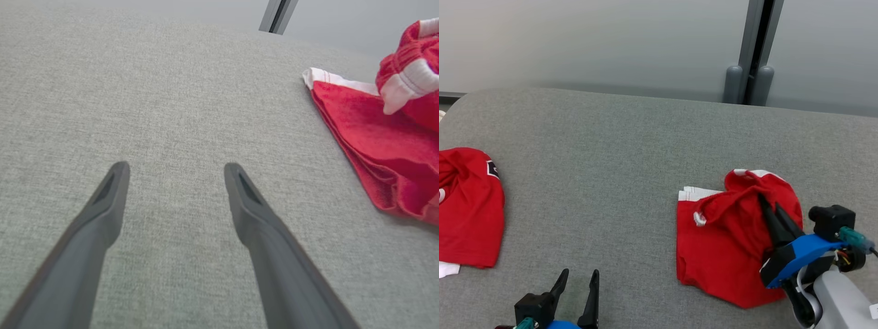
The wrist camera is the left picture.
The garment at <437, 130> — depth? 18.5 cm from the camera.
The point at <438, 1> — depth? 64.3 cm from the camera.
The point at <348, 21> — depth? 67.1 cm from the camera.
The point at <24, 261> — depth? 10.2 cm from the camera.
The point at <95, 249> — depth? 7.2 cm from the camera.
The point at <216, 178> — depth? 15.5 cm from the camera.
Check: the point at <204, 51> nearer than 40 cm to camera? Return a boolean. True
